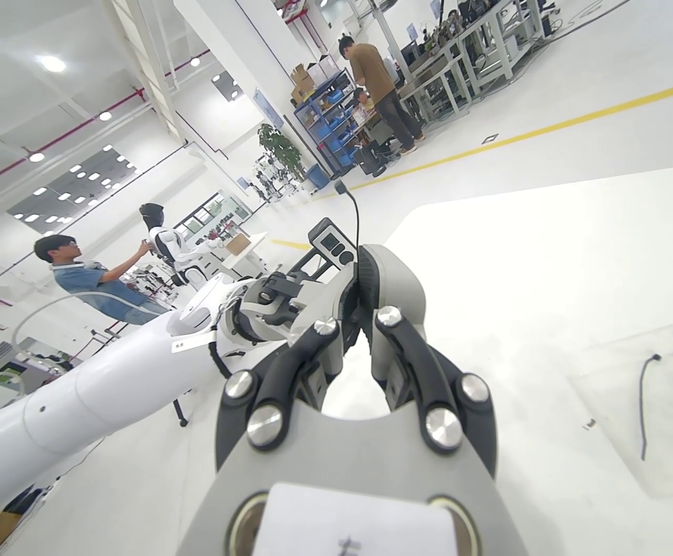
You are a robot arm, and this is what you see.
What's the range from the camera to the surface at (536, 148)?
173.9 cm

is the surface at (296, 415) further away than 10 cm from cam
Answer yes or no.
no

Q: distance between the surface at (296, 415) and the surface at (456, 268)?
42.8 cm

